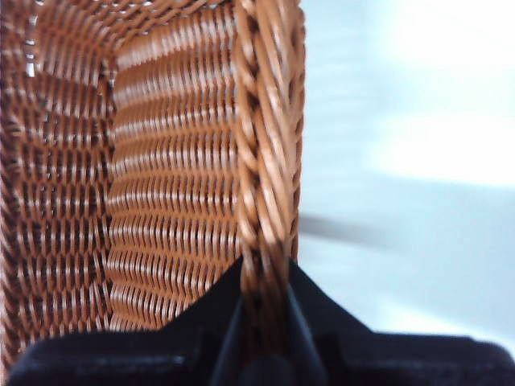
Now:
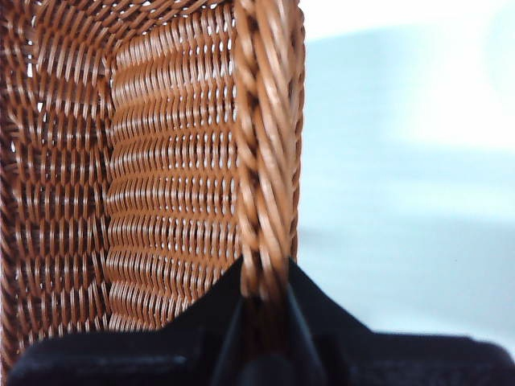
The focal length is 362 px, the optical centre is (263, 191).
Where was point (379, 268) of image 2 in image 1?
[363, 214]
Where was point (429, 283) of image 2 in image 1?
[426, 230]
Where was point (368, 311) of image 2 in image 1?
[350, 268]
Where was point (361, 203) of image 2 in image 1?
[340, 134]
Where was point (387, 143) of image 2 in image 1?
[373, 51]
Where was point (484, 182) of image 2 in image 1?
[502, 93]
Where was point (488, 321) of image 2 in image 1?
[501, 275]
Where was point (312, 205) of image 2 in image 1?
hidden
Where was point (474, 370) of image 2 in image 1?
on the gripper
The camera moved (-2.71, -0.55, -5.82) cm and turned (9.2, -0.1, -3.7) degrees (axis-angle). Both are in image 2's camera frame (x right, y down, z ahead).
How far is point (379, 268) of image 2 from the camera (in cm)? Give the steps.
Same point in image 1: (363, 214)
Lens distortion: small
With the camera's turn undone = (363, 214) rotated by (-9.2, 0.1, 3.7) degrees = (363, 280)
Disparity in x = 363 - 379 = -16 px
Pixels from centre = 363 - 263 = 100 px
Depth = (focal length · move right - pixels from centre · move ahead) / disparity = (362 · (-2.71) - 100 · (-5.82)) / (-16) = (-981.02 - (-582)) / (-16) = -399.02 / (-16) = 24.9 cm
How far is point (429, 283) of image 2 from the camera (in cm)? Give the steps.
Same point in image 1: (426, 230)
Lens distortion: small
With the camera's turn undone = (426, 230) rotated by (-9.2, 0.1, 3.7) degrees = (427, 301)
Disparity in y = 301 - 283 = 18 px
Pixels from centre = 301 - 191 = 110 px
Depth = (focal length · move down - pixels from centre · move ahead) / disparity = (362 · (-0.55) - 110 · (-5.82)) / 18 = (-199.1 - (-640.2)) / 18 = 441.1 / 18 = 24.5 cm
